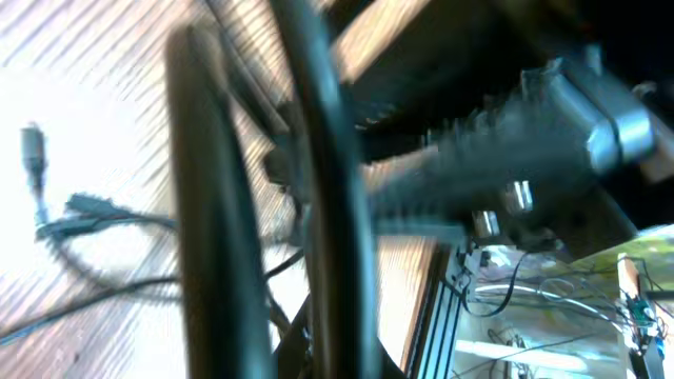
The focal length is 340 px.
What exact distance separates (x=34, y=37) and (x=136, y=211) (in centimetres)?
12.3

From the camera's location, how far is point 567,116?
76 mm

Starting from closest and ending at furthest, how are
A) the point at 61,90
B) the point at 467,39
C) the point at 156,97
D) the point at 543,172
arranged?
the point at 543,172, the point at 467,39, the point at 61,90, the point at 156,97

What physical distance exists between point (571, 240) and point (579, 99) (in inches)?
2.11

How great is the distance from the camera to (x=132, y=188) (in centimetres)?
23.3

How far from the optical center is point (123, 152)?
23.4 centimetres

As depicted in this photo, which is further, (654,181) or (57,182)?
(57,182)

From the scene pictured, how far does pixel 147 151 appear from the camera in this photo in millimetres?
244

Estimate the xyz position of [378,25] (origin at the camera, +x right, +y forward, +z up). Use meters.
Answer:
(0.054, 0.454, 0.219)

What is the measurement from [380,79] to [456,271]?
38.7cm

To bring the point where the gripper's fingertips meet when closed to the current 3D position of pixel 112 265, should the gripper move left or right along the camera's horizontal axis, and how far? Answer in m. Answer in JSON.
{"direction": "left", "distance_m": 0.145}

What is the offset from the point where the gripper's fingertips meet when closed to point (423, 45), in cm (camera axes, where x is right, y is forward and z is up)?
(2.6, 0.3, 7.5)

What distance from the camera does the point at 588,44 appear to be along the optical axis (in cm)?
8.6

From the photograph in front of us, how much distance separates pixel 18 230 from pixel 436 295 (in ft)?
1.262

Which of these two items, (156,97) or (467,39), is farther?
(156,97)

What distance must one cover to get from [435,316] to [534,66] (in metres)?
0.375

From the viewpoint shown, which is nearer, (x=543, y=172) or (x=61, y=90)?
(x=543, y=172)

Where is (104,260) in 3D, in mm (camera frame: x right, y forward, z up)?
(-149, 216, -45)

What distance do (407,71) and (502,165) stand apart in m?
0.044

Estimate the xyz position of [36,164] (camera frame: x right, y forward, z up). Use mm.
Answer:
(-180, 202, 15)

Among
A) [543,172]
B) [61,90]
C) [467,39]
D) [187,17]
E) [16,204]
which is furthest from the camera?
[187,17]

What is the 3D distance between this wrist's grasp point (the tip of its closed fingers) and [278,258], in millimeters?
212

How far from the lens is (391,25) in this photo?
472mm

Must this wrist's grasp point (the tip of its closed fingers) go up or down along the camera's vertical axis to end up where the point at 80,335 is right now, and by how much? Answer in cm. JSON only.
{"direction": "down", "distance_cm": 5.3}

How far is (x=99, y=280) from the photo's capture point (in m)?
0.213

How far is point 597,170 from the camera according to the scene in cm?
7.4

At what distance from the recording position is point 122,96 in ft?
0.784
